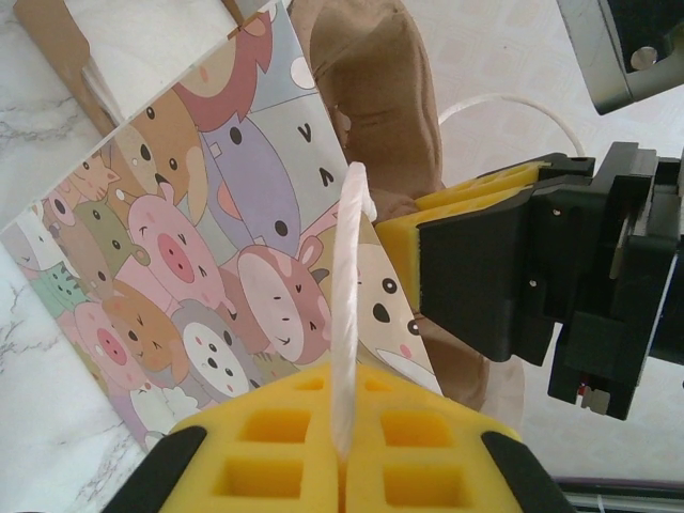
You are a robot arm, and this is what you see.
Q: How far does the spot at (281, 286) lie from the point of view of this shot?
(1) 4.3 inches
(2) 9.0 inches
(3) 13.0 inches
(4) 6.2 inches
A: 4
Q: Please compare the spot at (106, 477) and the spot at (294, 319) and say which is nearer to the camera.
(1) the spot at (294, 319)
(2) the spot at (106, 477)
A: 1
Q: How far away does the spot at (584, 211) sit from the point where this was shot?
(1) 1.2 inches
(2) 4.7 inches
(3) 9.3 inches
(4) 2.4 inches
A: 2
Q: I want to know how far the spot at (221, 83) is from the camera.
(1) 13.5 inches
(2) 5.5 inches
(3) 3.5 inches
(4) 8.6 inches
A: 2
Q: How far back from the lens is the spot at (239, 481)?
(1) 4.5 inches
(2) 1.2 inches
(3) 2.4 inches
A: 3
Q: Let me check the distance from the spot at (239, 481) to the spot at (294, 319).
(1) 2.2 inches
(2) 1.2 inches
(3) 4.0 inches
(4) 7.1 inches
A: 3
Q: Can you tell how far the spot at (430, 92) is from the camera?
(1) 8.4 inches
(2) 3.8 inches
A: 1
